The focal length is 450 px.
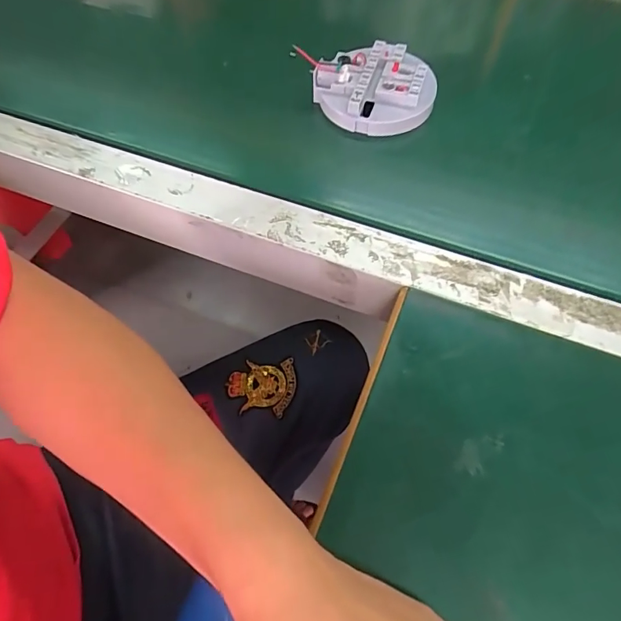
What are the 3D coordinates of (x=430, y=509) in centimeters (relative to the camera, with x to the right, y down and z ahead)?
(6.5, 10.8, 24.3)

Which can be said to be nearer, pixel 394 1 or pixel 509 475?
pixel 509 475

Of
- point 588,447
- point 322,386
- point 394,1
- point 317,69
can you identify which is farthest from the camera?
point 394,1

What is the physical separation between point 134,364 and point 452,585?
7.99 inches

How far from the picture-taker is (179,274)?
1.253 meters

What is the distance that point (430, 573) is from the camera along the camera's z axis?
229 mm

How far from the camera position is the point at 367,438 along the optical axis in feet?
0.864

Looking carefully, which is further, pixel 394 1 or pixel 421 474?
pixel 394 1

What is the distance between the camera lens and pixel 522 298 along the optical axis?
301 millimetres

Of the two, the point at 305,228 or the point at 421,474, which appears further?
the point at 305,228

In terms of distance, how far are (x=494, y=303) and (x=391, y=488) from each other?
0.457ft

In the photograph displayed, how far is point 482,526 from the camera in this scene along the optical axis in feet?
0.788

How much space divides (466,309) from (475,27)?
0.593 metres

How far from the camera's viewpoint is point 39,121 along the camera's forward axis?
0.407 meters

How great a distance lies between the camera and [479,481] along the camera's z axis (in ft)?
0.815

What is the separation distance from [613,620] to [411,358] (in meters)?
0.160

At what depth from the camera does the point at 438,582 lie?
227 mm

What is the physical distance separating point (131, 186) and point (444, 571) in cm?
33.9

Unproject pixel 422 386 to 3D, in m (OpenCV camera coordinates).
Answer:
(0.068, 0.046, 0.275)

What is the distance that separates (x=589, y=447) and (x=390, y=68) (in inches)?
13.35

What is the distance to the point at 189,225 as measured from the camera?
356 millimetres

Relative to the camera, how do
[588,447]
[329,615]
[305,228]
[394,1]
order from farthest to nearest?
[394,1] → [305,228] → [588,447] → [329,615]

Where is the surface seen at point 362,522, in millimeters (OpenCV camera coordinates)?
(28, 114, 241)
